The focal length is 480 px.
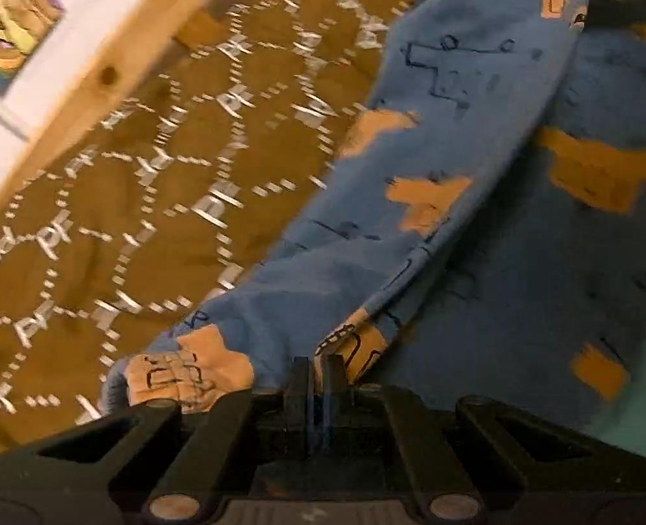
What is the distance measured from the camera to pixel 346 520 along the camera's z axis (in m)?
0.057

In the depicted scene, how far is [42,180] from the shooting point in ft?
1.189

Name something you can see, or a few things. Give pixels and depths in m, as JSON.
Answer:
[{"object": "brown patterned bedspread", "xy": [183, 129], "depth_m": 0.391}, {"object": "wooden bed rail", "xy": [157, 19], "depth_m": 0.450}]

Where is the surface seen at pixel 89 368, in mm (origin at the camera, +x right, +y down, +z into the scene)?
(-128, 58, 234)

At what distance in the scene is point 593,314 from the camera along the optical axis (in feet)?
0.623

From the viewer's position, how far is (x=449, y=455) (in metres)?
0.074

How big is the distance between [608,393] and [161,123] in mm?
400

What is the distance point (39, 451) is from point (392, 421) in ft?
0.218

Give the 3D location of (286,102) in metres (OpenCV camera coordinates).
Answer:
(-0.029, -0.127, 0.364)

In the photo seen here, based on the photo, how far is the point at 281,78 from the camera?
0.414 meters

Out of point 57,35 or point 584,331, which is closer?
point 584,331

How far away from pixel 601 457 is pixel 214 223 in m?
0.269

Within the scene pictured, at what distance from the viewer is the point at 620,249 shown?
198 millimetres

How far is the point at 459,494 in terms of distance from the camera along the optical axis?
0.202ft

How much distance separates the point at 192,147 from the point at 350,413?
32.0 centimetres

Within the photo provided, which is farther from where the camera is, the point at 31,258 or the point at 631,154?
the point at 31,258

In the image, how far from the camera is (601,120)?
233mm

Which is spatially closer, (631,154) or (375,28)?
(631,154)
